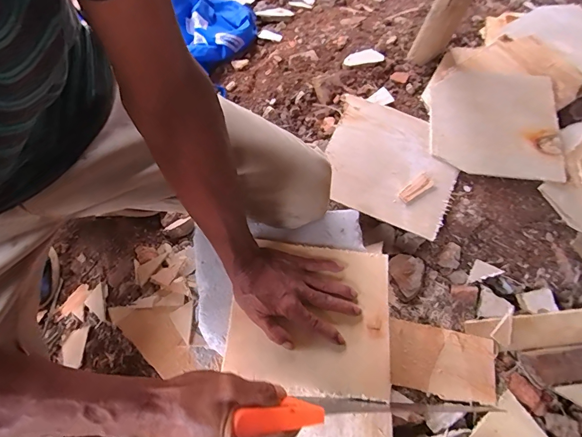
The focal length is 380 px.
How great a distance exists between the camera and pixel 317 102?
798mm

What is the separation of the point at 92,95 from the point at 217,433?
0.384 meters

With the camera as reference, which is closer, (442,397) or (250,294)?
(250,294)

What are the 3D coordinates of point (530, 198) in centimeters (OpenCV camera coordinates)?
(40.3, -3.4, 66.2)

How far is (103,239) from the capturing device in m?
0.669

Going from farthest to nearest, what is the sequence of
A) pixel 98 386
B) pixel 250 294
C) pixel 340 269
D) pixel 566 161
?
pixel 566 161
pixel 340 269
pixel 250 294
pixel 98 386

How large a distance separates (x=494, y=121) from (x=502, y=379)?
0.439 meters

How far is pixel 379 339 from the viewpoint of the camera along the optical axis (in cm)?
50.9

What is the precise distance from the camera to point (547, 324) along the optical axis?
2.027ft

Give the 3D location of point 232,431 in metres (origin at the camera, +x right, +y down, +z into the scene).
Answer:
(-0.047, 0.169, 0.299)

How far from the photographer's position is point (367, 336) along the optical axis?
1.672 ft

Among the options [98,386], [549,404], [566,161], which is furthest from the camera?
[566,161]

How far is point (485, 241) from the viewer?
0.658 m

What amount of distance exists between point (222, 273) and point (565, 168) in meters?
0.594

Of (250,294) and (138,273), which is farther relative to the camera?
(138,273)

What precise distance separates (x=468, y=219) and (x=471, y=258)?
6.7cm

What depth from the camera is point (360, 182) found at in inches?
26.04

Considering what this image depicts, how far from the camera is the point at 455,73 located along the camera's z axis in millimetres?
754

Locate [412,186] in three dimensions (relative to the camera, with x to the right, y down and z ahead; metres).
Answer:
(0.207, -0.054, 0.662)

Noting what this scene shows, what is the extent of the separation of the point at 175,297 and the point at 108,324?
11.7 cm

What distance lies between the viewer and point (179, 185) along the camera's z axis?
1.150 feet

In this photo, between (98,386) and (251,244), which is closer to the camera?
(98,386)

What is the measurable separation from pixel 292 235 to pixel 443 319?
0.953 feet
